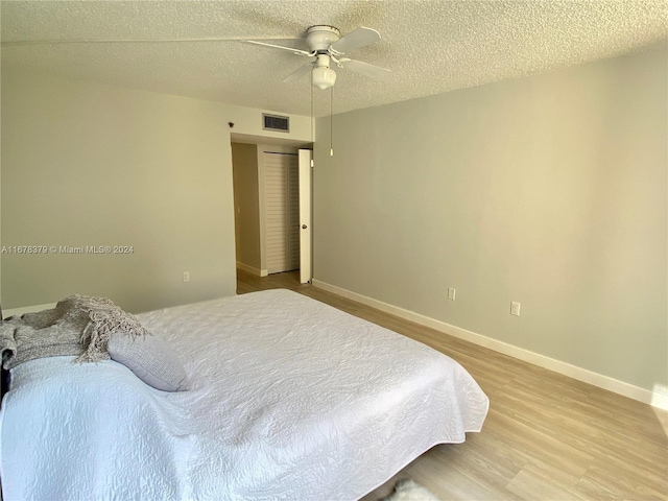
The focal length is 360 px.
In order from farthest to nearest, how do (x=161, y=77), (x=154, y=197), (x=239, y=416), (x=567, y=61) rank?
(x=154, y=197), (x=161, y=77), (x=567, y=61), (x=239, y=416)

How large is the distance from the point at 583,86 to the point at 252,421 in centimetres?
317

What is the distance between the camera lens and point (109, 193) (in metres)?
3.57

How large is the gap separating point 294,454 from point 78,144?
3520mm

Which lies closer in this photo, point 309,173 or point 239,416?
point 239,416

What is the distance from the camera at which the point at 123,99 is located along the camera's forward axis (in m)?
3.54

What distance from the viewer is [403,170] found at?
401 centimetres

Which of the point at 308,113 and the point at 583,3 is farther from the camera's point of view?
the point at 308,113

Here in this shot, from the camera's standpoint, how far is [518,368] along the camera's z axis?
302 cm

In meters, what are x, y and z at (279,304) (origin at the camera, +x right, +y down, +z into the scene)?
(-0.43, 0.42, 2.80)

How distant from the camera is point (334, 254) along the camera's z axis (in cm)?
510

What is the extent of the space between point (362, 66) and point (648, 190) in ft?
6.95

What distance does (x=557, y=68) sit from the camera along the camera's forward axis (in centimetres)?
276

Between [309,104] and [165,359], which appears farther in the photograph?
[309,104]

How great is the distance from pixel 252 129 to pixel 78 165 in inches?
75.0

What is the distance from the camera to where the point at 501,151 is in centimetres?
318

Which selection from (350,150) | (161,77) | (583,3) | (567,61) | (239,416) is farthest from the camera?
(350,150)

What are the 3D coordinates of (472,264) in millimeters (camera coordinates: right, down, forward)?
(1358, 138, 3500)

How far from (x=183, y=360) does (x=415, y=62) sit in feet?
8.45

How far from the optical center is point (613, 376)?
2697 millimetres

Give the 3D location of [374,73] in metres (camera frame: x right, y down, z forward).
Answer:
(0.27, -1.19, 2.39)

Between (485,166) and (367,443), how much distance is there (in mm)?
2696

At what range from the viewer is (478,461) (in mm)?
1967
